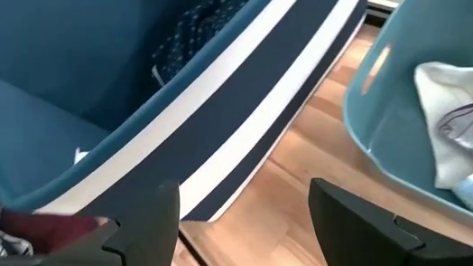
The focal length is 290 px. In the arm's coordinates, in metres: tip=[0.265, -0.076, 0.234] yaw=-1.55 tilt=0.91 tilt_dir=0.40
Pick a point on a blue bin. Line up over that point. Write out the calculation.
Blue bin: at (445, 25)
Spot straight below the gripper: (329, 251)
Gap right in the image: about 0.150 m
Gap up in the image: about 0.201 m
Image right, in the arm's axes = (cos(yaw), sin(yaw)) = (cos(-1.55), sin(-1.55)) = (0.021, -1.000)
Image up, in the arm's axes = (-sin(yaw), cos(yaw)) = (1.000, 0.021)
Move = gap right * image right + gap up * image up = 0.150 * (0.021, -1.000) + 0.201 * (1.000, 0.021) = (0.204, -0.146) m
Target = tip + move = (0.265, -0.076) + (0.204, -0.146) = (0.469, -0.222) m
Distance to move = sqrt(0.204^2 + (-0.146)^2) = 0.251 m
Already lined up (within 0.02 m)? 0.251 >= 0.02, so no
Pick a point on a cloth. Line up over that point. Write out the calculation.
Cloth: at (453, 86)
Spot straight below the gripper: (329, 251)
Gap right in the image: about 0.151 m
Gap up in the image: about 0.155 m
Image right, in the arm's axes = (cos(yaw), sin(yaw)) = (cos(-1.55), sin(-1.55)) = (0.021, -1.000)
Image up, in the arm's axes = (-sin(yaw), cos(yaw)) = (1.000, 0.021)
Move = gap right * image right + gap up * image up = 0.151 * (0.021, -1.000) + 0.155 * (1.000, 0.021) = (0.158, -0.148) m
Target = tip + move = (0.265, -0.076) + (0.158, -0.148) = (0.423, -0.224) m
Distance to move = sqrt(0.158^2 + (-0.148)^2) = 0.216 m
Already lined up (within 0.02 m)? 0.216 >= 0.02, so no
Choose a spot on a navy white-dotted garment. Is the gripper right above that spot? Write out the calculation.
Navy white-dotted garment: at (204, 20)
Spot straight below the gripper: (329, 251)
Gap right in the image: about -0.105 m
Gap up in the image: about 0.286 m
Image right, in the arm's axes = (cos(yaw), sin(yaw)) = (cos(-1.55), sin(-1.55)) = (0.021, -1.000)
Image up, in the arm's axes = (-sin(yaw), cos(yaw)) = (1.000, 0.021)
Move = gap right * image right + gap up * image up = -0.105 * (0.021, -1.000) + 0.286 * (1.000, 0.021) = (0.284, 0.111) m
Target = tip + move = (0.265, -0.076) + (0.284, 0.111) = (0.549, 0.035) m
Distance to move = sqrt(0.284^2 + 0.111^2) = 0.305 m
Lined up (within 0.02 m)? 0.305 >= 0.02, so no
